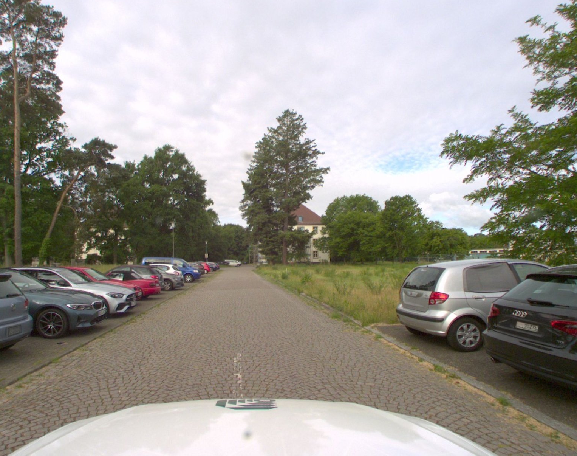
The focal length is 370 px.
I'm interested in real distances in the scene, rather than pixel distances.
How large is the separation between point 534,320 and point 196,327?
6.24 meters

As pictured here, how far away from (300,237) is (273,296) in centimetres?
5138

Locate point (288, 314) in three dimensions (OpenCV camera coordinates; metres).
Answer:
(-0.08, 2.42, 10.36)

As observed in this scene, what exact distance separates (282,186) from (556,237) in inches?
2462

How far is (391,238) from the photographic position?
63630 millimetres

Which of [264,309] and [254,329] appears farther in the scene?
[264,309]

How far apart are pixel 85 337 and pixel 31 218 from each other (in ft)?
157

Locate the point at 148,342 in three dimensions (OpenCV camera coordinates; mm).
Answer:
(-2688, 2134, 6520)

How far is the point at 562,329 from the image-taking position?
156 inches

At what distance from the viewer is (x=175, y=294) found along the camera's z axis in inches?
684

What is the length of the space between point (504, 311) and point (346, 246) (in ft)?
236

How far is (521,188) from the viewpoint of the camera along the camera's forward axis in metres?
10.4

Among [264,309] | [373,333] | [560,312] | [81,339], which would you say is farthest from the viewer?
[264,309]

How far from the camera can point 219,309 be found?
36.5 feet

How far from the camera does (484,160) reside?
10.8 metres

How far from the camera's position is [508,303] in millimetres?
4631

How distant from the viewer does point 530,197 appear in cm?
943

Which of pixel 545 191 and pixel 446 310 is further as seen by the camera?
pixel 545 191

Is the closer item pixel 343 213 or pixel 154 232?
pixel 154 232

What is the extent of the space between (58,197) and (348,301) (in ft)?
167

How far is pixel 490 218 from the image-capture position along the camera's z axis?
8.84 metres

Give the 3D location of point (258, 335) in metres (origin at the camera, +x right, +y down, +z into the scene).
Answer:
(-0.65, 2.14, 7.17)

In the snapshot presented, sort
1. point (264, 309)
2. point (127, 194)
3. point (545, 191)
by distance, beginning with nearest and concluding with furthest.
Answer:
point (545, 191), point (264, 309), point (127, 194)
